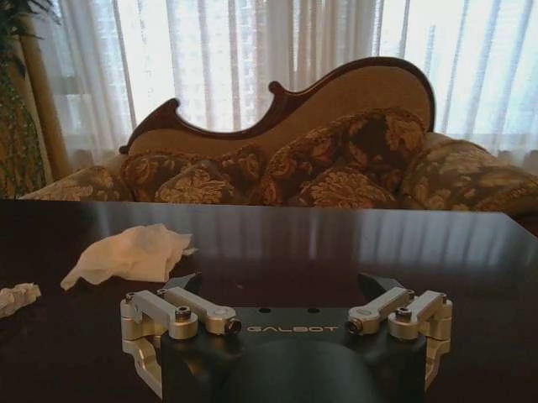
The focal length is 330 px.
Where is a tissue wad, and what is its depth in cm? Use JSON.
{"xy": [131, 253], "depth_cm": 41.4}
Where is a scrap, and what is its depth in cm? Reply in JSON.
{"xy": [18, 296], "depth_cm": 34.2}
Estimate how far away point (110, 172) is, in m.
1.600
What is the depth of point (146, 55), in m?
2.254
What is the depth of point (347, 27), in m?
2.098
